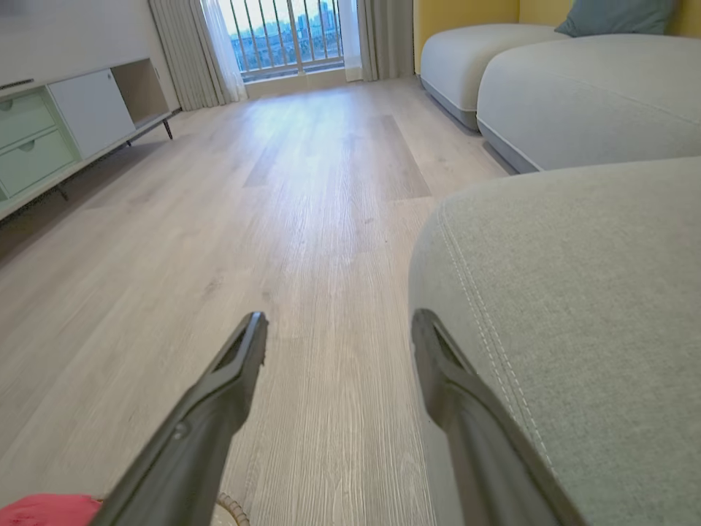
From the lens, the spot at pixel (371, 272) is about 907 mm away.
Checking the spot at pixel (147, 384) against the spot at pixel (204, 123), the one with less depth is the spot at pixel (147, 384).
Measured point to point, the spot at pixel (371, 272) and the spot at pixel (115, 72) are 2082 mm apart.
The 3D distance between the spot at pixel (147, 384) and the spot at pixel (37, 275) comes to 785 mm.
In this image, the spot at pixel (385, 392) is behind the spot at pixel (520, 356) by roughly 395 mm.
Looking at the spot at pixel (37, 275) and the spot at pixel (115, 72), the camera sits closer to the spot at pixel (37, 275).
